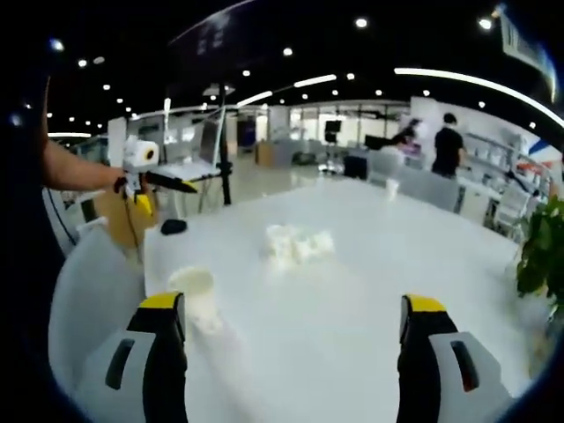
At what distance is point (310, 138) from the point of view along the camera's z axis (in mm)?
5811

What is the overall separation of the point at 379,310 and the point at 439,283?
195 mm

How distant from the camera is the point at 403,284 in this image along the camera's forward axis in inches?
13.29

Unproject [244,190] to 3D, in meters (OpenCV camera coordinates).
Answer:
(-0.953, -0.485, 3.709)

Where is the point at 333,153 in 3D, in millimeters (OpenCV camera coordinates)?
(1341, -1939, 5648)

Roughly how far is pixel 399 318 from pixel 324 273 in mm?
188

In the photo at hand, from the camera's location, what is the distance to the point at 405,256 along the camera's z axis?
16.82 inches

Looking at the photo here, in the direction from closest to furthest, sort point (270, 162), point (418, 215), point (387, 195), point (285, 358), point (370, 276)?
point (285, 358) < point (370, 276) < point (418, 215) < point (387, 195) < point (270, 162)

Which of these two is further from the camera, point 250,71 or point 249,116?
point 249,116

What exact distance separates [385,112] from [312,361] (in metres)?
6.283

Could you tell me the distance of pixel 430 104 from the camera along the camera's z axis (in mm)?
3068

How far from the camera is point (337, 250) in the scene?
46.6 centimetres

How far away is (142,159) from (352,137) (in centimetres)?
625.9

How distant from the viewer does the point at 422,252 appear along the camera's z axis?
44.0cm

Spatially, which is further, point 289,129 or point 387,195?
point 289,129

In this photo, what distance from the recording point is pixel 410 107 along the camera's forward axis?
3609mm

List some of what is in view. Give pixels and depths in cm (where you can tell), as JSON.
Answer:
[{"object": "upright cup", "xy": [193, 295], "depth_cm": 19.9}, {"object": "plant", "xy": [543, 247]}]

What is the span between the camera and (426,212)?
0.708m
